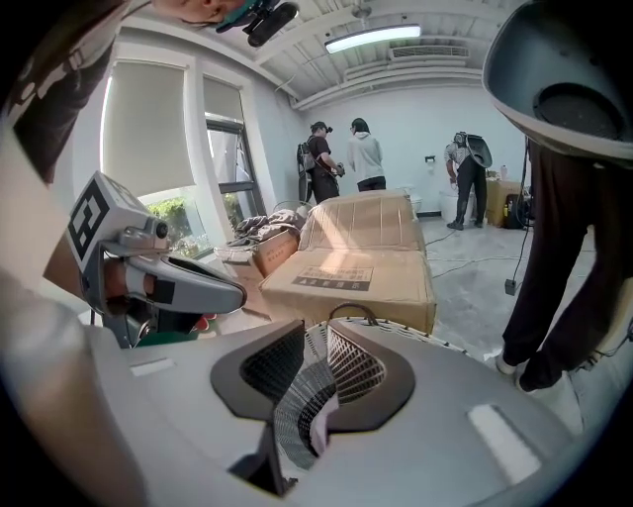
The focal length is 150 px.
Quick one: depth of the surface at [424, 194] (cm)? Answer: About 218.3 cm
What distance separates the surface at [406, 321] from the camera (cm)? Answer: About 30.9 cm
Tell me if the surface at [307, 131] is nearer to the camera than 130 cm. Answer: No
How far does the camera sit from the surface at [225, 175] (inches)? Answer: About 60.2 in
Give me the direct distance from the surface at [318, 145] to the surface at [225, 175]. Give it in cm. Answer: About 119.2 cm
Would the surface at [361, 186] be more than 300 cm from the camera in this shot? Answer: No
